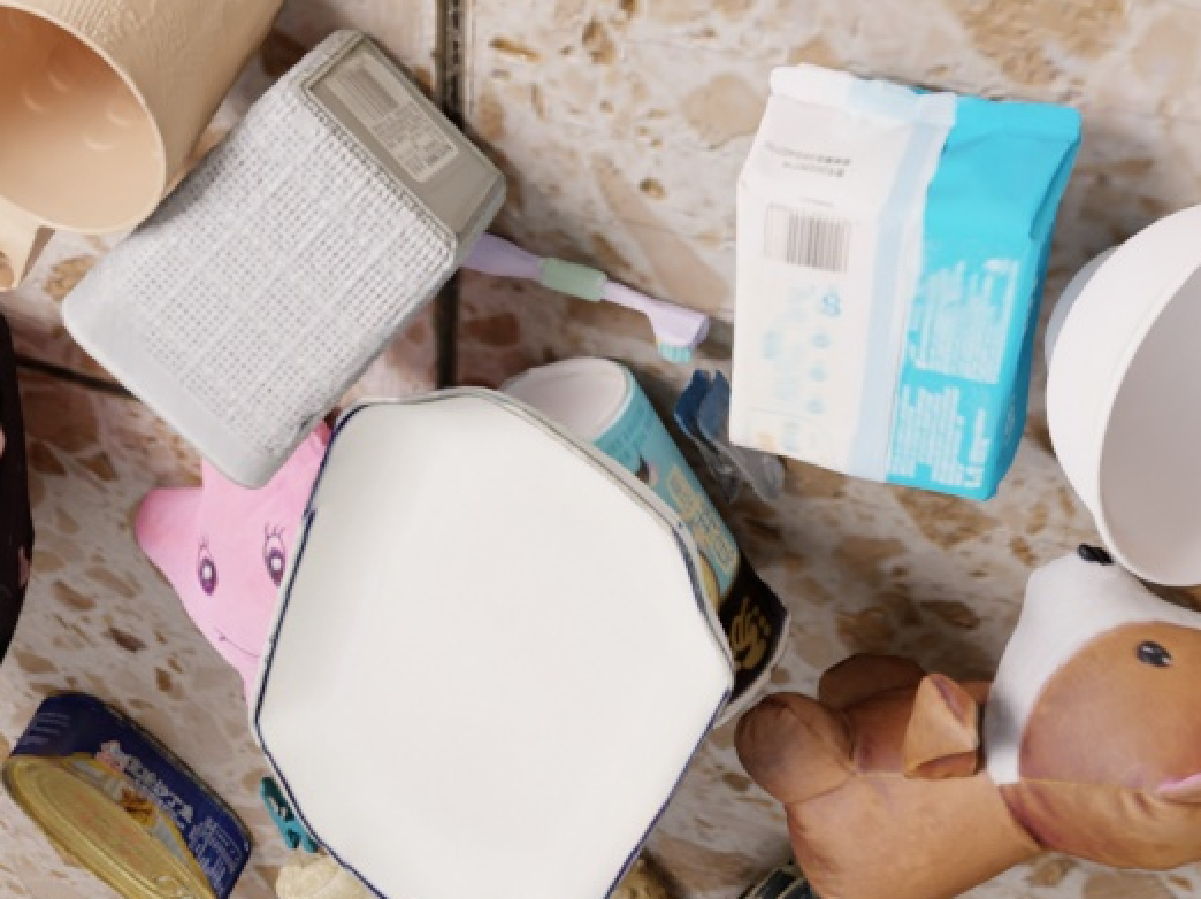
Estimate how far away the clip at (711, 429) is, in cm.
75.5
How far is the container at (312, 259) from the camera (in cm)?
69.4
